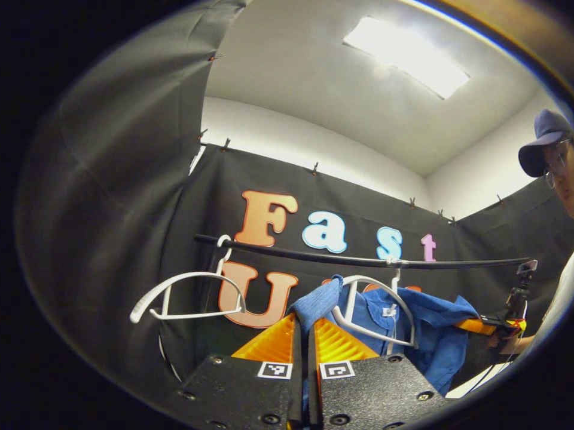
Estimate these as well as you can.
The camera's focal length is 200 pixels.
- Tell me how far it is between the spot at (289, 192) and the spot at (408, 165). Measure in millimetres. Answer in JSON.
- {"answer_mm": 2327}
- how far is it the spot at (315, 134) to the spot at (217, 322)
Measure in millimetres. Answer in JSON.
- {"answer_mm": 2160}
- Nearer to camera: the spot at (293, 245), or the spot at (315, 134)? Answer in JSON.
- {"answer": "spot at (293, 245)"}
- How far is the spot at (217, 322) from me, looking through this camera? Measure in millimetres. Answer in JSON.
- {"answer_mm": 648}
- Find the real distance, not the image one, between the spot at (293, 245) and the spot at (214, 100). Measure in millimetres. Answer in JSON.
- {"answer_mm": 2093}
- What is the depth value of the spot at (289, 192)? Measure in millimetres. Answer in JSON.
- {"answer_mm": 977}
